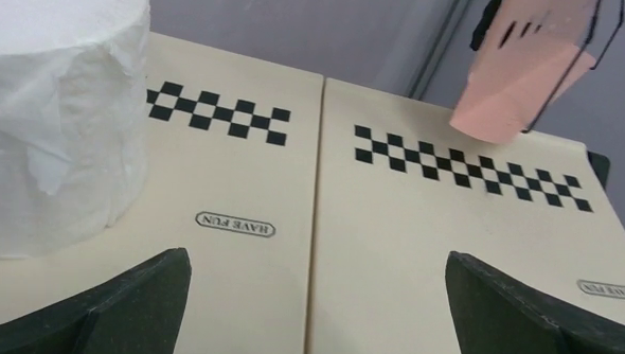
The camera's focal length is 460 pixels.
- Which is closer to the camera if you compare pixel (553, 60) and pixel (482, 90)?
- Pixel (482, 90).
- What depth does the camera see pixel (406, 224) at? Answer in inches.
- 10.9 in.
- Does the gap between the lens and pixel (142, 76) exceed 12 in? Reply YES or NO.
- NO.
